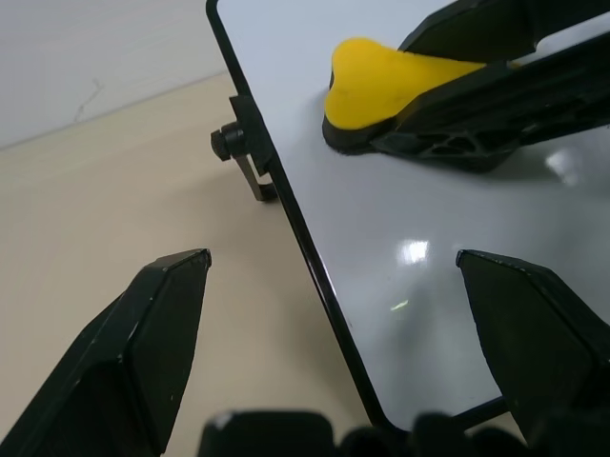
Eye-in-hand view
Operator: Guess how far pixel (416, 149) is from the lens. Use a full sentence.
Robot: The distance from the camera to pixel (416, 149) is 12.7 cm.
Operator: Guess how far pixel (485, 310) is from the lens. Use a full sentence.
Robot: The distance from the camera to pixel (485, 310) is 9.2 cm.
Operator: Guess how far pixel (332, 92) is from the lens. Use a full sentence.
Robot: The distance from the camera to pixel (332, 92) is 12.5 cm.
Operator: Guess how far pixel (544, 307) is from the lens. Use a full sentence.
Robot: The distance from the camera to pixel (544, 307) is 7.0 cm.
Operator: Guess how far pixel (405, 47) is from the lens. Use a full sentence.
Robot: The distance from the camera to pixel (405, 47) is 13.1 cm.
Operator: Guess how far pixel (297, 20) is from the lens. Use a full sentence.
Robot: The distance from the camera to pixel (297, 20) is 15.7 cm.
